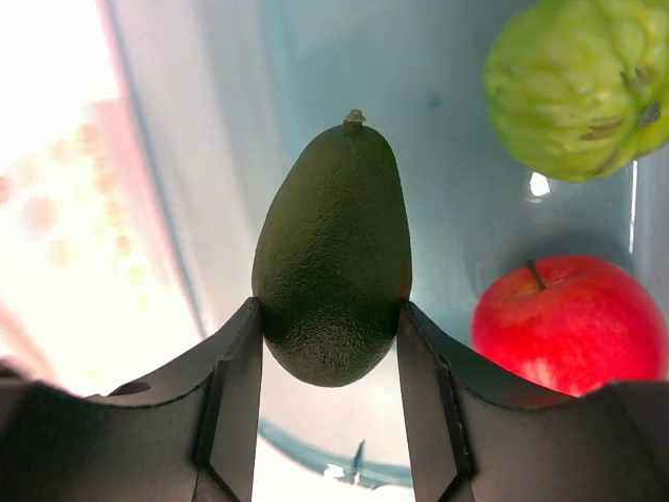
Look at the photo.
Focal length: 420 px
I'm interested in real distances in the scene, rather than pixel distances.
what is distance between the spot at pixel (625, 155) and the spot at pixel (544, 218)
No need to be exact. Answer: 7 centimetres
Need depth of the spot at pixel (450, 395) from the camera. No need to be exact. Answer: 8 centimetres
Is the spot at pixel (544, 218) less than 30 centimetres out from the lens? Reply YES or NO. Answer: YES
